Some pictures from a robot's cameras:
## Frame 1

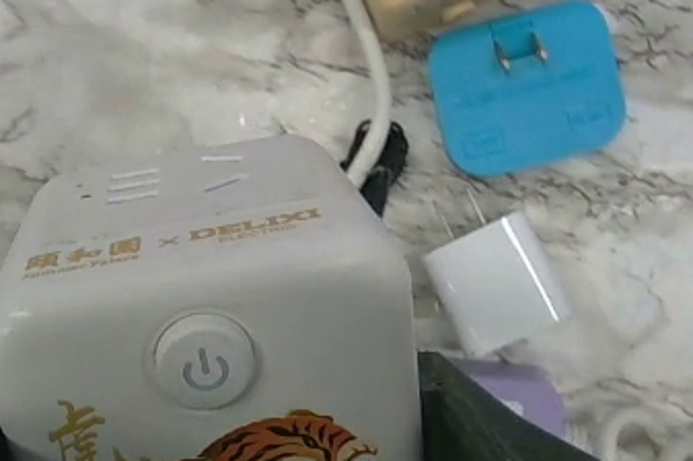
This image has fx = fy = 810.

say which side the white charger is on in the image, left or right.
left

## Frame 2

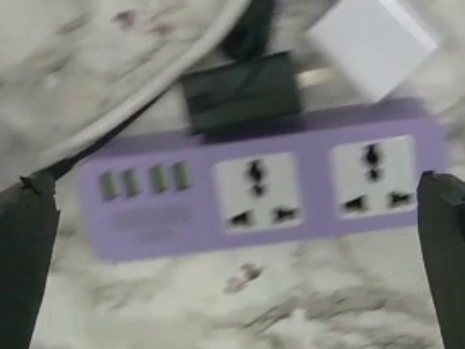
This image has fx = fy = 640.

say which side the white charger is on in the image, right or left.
right

